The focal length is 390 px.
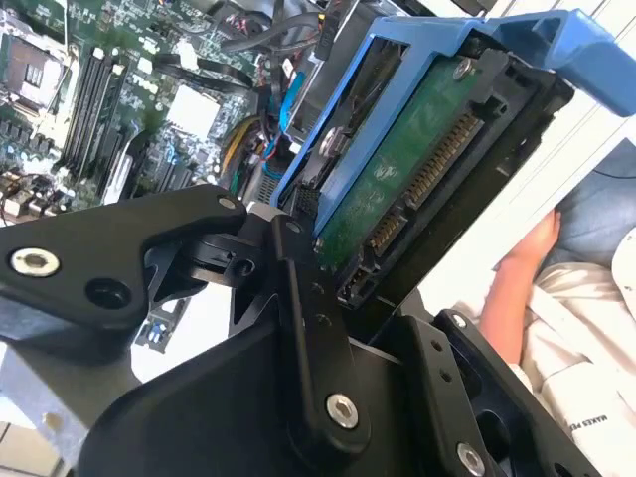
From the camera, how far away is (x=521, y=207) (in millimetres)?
513

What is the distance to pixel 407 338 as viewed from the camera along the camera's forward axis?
98 millimetres

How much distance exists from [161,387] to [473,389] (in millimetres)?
81

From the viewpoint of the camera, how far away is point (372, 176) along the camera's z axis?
4.61 inches

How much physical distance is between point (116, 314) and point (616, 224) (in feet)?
2.923

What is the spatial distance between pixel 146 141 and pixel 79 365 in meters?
0.401

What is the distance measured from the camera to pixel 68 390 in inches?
2.35

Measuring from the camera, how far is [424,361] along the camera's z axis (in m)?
0.088

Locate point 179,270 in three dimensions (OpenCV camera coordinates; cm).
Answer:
(-3.6, 0.9, 10.2)

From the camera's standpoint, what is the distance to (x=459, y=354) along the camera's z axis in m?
0.110

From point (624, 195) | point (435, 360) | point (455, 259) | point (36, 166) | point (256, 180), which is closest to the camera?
point (435, 360)

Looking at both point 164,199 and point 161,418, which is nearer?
point 161,418

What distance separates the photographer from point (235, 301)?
0.356ft

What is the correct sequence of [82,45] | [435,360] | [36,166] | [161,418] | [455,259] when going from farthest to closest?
[455,259] > [36,166] > [82,45] > [435,360] > [161,418]

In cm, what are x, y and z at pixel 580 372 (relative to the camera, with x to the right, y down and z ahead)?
(41.2, 21.0, 60.8)

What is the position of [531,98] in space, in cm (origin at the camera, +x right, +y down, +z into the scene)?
(4.5, -2.9, 8.2)

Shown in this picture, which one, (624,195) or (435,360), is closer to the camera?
(435,360)

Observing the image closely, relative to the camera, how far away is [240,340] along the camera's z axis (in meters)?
0.077

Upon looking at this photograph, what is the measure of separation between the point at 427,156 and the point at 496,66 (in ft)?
0.078

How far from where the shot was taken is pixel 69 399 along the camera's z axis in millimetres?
59

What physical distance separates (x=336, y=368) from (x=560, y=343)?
0.726 meters

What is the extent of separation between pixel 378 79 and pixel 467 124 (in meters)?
0.062
